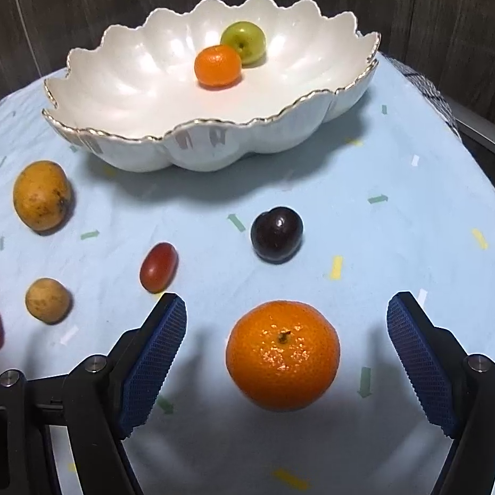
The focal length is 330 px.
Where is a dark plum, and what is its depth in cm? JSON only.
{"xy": [275, 232], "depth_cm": 16.4}
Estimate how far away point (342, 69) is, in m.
0.26
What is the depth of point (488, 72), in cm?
31.7
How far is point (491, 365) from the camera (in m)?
0.07
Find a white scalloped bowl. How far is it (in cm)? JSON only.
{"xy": [175, 155], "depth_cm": 16.9}
